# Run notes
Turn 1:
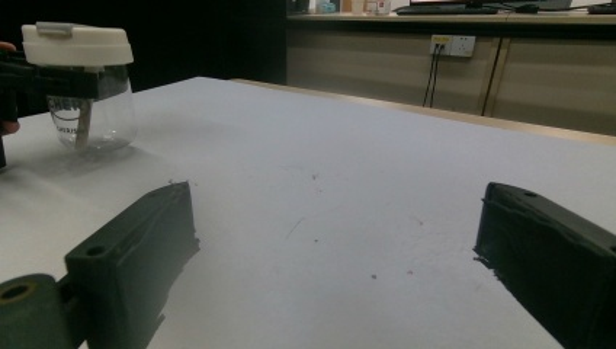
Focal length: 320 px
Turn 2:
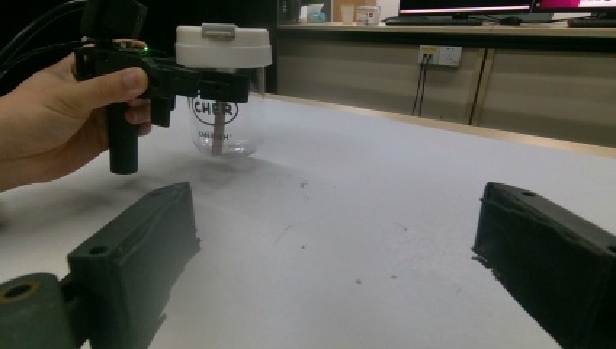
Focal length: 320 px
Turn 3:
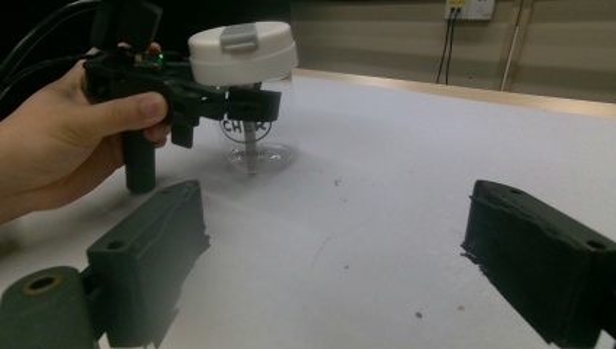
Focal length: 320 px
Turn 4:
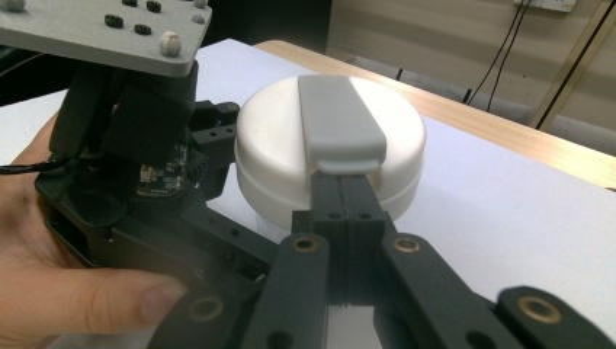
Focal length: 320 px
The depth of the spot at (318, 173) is 9 centimeters.
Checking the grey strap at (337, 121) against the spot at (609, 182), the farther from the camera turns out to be the spot at (609, 182).
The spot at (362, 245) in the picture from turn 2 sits 22 centimeters from the camera.
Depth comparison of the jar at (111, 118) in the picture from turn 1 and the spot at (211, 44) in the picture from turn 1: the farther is the spot at (211, 44) in the picture from turn 1.
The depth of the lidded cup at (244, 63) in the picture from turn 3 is 21 centimeters.
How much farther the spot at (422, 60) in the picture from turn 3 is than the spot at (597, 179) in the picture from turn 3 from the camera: 117 centimeters.
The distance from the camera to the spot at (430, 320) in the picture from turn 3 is 16 centimeters.
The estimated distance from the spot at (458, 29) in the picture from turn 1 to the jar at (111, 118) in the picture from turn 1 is 139 centimeters.
